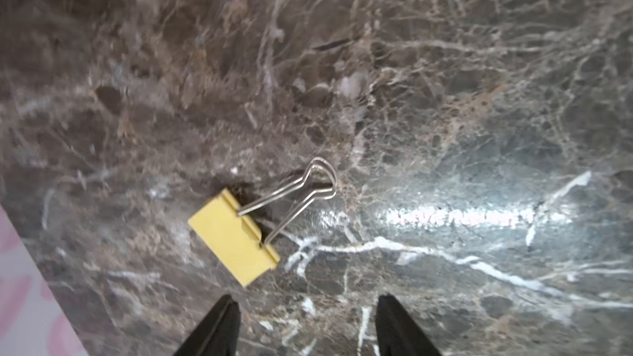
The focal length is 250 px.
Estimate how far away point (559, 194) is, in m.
0.119
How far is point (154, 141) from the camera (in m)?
0.147
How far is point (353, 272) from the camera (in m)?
0.156
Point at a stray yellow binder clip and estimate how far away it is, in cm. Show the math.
Position in the image: (221, 223)
Edges: (216, 256), (327, 161)
Apparent size = √((327 − 216)² + (256 − 161)²) = 146 px
Real size ≈ 8.6 cm
Depth = focal length × real size ÷ apparent size = 250 × 8.6 ÷ 146 = 14.7 cm
